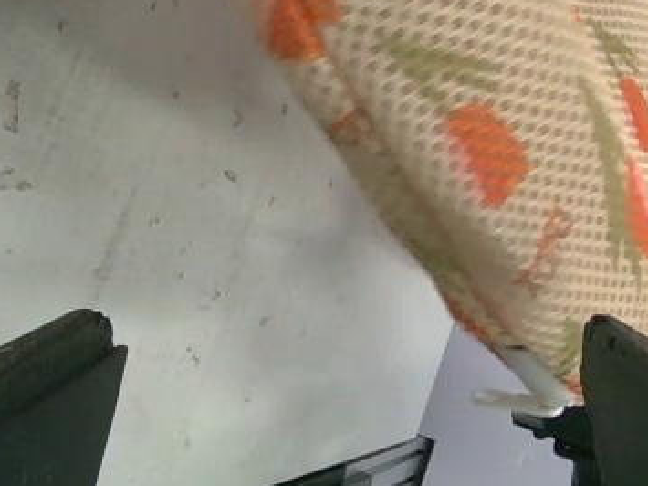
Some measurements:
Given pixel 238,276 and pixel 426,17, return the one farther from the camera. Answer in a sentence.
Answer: From the camera's viewpoint, the farther of pixel 238,276 and pixel 426,17 is pixel 238,276.
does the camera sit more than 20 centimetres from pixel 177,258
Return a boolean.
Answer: true
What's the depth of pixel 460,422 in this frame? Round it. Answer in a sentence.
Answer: In camera coordinates, pixel 460,422 has a depth of 84 centimetres.
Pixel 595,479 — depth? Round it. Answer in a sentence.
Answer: Relative to the camera, pixel 595,479 sits at a depth of 33 centimetres.
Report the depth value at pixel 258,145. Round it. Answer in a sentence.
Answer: The depth at pixel 258,145 is 34 centimetres.
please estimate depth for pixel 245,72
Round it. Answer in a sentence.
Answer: Looking through the camera, pixel 245,72 is about 31 centimetres away.
